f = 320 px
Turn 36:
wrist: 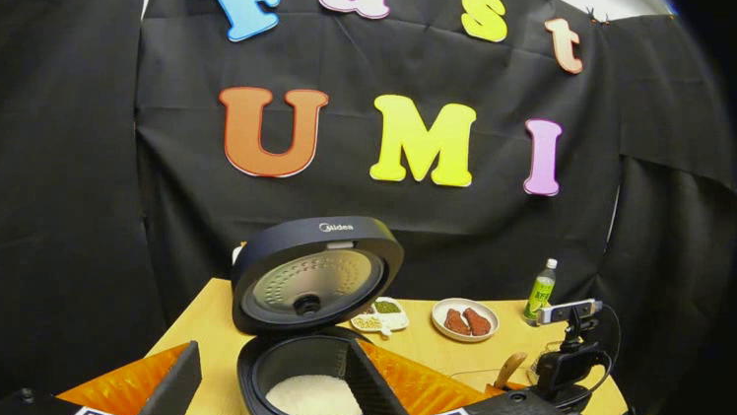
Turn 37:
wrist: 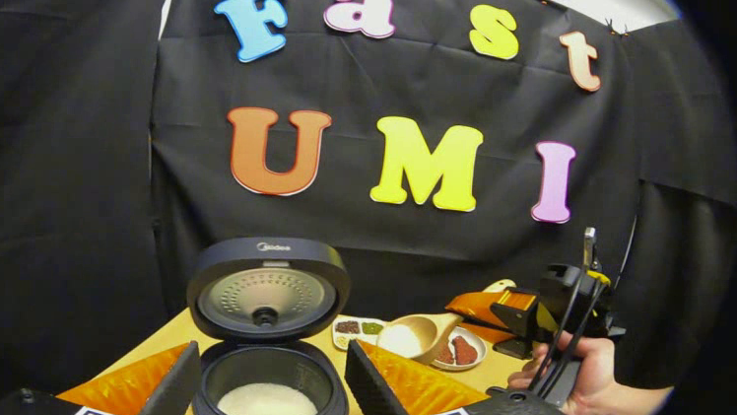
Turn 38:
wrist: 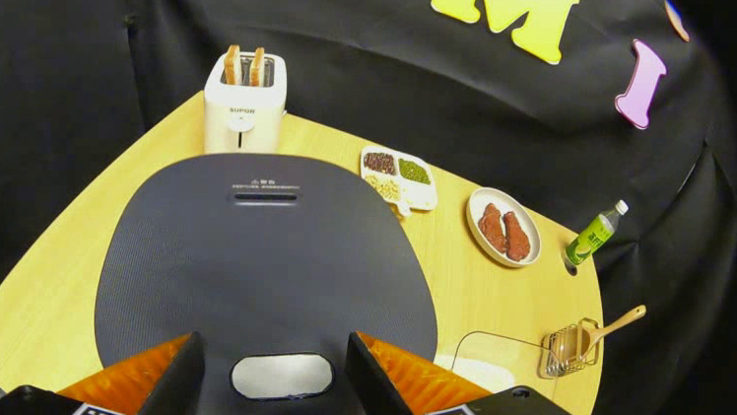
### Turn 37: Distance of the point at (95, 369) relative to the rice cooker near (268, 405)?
0.763 m

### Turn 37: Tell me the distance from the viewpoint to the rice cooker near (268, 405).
0.402 m

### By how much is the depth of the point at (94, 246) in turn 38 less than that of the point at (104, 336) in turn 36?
0.322 m

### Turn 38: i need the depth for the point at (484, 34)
0.554 m

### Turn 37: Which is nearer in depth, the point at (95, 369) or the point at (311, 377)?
the point at (311, 377)

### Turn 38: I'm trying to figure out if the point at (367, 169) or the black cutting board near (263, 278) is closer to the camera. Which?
the black cutting board near (263, 278)

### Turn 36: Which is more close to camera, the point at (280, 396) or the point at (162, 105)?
the point at (280, 396)

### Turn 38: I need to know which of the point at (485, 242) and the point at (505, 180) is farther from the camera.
the point at (505, 180)

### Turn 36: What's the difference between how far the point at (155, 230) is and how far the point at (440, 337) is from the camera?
0.110 m

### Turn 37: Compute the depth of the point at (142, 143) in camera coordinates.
0.763 m

